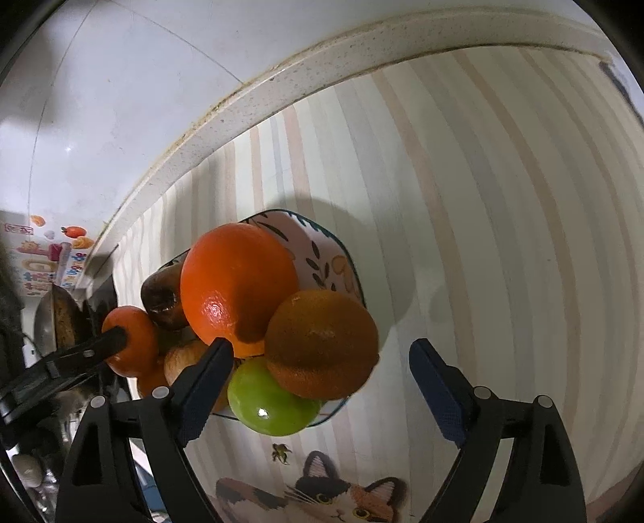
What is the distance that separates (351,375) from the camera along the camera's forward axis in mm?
97

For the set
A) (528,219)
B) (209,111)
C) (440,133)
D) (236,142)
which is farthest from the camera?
(236,142)

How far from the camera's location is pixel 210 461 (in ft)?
0.76

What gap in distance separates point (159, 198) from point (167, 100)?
0.588 ft

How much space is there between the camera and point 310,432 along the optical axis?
17.3 cm

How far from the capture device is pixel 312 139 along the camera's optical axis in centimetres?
19.2

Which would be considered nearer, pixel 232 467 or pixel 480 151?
pixel 480 151

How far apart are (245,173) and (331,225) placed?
0.11 meters

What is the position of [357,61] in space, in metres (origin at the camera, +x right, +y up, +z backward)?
(0.033, 0.192, -0.163)

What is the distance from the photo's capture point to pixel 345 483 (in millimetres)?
155

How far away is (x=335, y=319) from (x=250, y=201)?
0.16 m

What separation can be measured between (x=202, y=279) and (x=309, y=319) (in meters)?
0.06

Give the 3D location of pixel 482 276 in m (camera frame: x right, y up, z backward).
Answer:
(0.100, -0.002, -0.130)

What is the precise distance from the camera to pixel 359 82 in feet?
0.58

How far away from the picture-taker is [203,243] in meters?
0.13

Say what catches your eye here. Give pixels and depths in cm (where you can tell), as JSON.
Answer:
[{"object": "bright orange", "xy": [238, 281], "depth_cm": 12.1}, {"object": "calico cat", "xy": [333, 499]}]

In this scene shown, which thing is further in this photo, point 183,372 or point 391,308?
point 391,308

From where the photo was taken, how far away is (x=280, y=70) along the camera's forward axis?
6.54 inches
